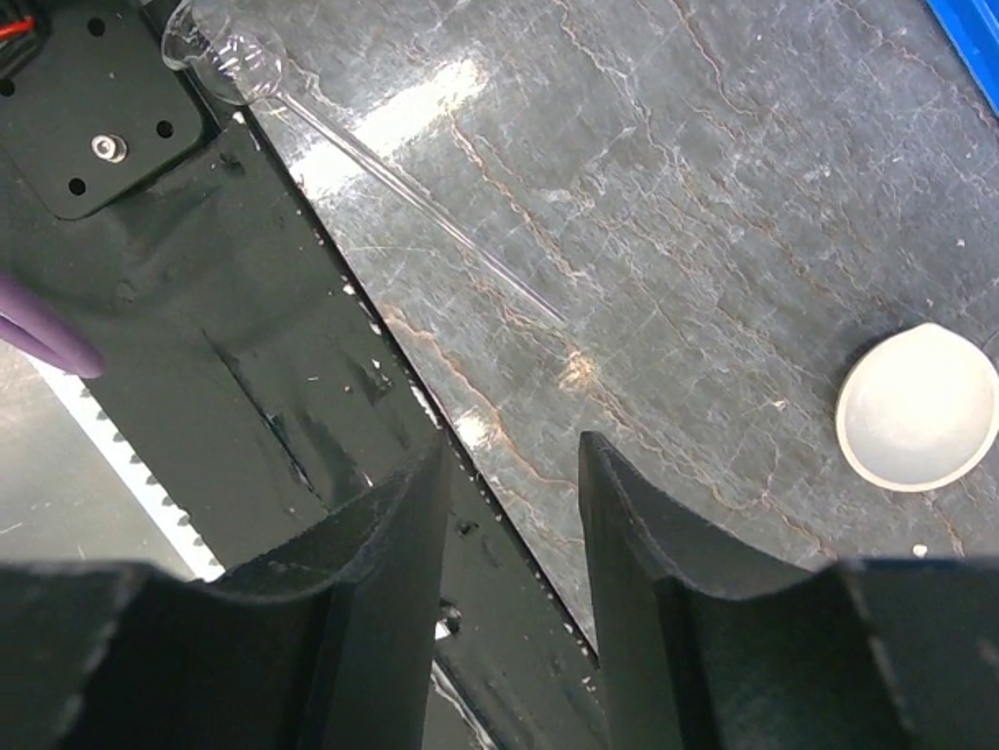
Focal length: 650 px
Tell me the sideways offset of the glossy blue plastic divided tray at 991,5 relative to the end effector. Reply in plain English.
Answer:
Laterally, the glossy blue plastic divided tray at 991,5 lies away from the gripper tips by 16.3 centimetres right.
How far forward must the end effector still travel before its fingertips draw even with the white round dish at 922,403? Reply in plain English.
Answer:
In the pointing direction, the distance still to close between the jaws and the white round dish at 922,403 is 6.9 centimetres.
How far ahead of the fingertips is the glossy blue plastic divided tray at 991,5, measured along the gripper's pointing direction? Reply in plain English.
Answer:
The approach-axis offset between the TCP and the glossy blue plastic divided tray at 991,5 is 15.0 centimetres.
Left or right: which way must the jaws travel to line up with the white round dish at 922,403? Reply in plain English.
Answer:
From the hand's current position, the white round dish at 922,403 is to the right.
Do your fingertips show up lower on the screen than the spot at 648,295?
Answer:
Yes.
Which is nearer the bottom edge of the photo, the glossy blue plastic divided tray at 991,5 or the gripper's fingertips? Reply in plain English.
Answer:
The gripper's fingertips are nearer the bottom of the photo than the glossy blue plastic divided tray at 991,5.
